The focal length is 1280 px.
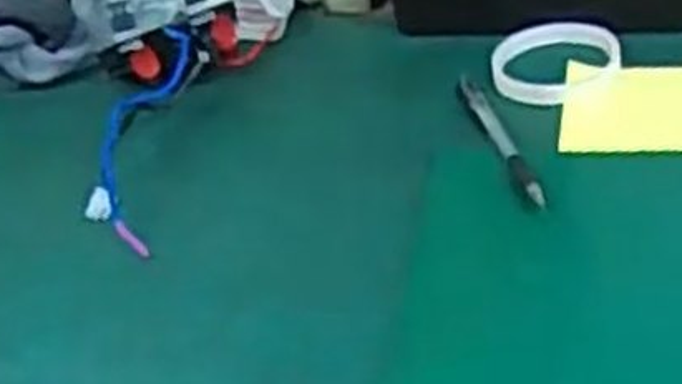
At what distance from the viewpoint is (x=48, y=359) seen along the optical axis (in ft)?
2.327

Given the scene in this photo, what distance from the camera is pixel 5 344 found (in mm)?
725

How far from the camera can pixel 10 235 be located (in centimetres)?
79.5

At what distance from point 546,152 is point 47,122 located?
34.2cm

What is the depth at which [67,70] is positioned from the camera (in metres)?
0.944

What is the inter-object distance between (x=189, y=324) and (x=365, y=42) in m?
0.307

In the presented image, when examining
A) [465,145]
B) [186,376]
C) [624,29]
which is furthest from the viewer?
[624,29]

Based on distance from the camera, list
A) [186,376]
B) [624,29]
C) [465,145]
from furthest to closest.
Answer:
1. [624,29]
2. [465,145]
3. [186,376]

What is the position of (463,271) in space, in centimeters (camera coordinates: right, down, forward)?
(6.9, 4.5, 71.2)

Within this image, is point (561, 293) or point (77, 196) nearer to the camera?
point (561, 293)

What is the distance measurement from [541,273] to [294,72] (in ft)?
0.933

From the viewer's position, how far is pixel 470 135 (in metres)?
0.814

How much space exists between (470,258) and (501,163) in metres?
0.088

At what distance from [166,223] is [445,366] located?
0.709 ft

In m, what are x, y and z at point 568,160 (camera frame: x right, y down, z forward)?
(0.141, -0.020, 0.786)

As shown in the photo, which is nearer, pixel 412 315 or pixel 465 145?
pixel 412 315

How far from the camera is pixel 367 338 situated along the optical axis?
68.0cm

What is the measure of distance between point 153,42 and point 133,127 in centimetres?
6.4

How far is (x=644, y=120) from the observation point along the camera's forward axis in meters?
0.811

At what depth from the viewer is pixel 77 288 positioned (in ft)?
2.466

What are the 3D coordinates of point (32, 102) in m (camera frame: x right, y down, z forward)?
(-0.211, -0.061, 0.917)

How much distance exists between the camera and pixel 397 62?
0.902 metres
